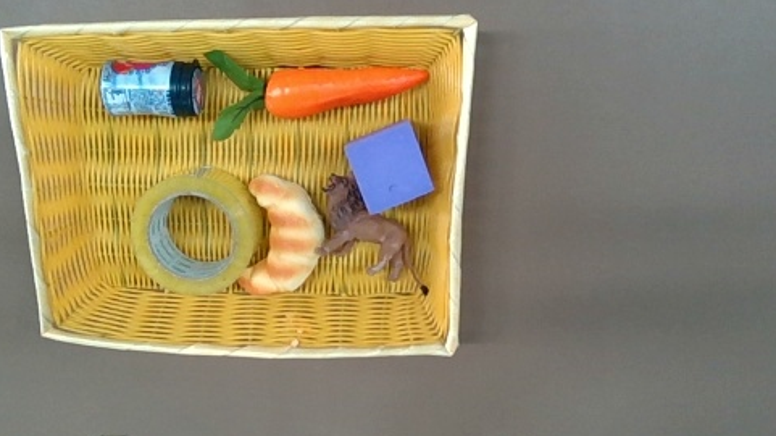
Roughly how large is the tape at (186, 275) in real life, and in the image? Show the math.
Physical span ≈ 12.1 cm
Edge pixels: (139, 262), (256, 203)
Apparent span = √((256 − 139)² + (262 − 203)²) = 131 px
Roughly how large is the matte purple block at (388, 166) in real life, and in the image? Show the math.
Physical span ≈ 6.3 cm
Edge pixels: (376, 132), (403, 203)
Apparent span = √((403 − 376)² + (203 − 132)²) = 76 px
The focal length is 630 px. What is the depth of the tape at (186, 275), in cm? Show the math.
Distance = focal length × physical span / apparent span = 630 × 12.1 / 131 = 58.2 cm
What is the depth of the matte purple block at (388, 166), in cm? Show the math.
Distance = focal length × physical span / apparent span = 630 × 6.3 / 76 = 52.2 cm
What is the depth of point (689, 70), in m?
0.541
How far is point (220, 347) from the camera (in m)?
0.559
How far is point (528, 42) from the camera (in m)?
0.545
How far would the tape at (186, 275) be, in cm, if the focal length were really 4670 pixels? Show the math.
Distance = focal length × physical span / apparent span = 4670 × 12.1 / 131 = 431.4 cm
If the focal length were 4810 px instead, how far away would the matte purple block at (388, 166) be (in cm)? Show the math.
Distance = focal length × physical span / apparent span = 4810 × 6.3 / 76 = 398.7 cm
